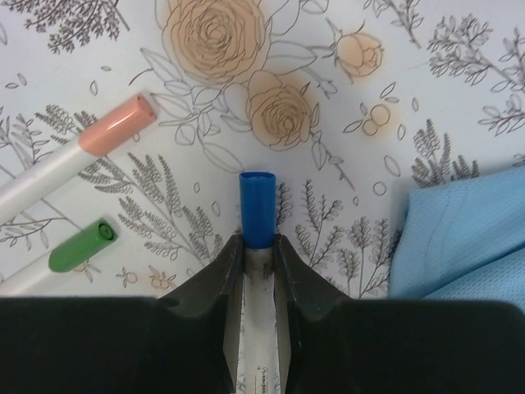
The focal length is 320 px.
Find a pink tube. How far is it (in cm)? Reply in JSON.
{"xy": [134, 115], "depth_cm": 12.8}
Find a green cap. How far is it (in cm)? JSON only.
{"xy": [88, 242], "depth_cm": 14.6}
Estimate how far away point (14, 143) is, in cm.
14.1
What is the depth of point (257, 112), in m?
0.135
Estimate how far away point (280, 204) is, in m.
0.148
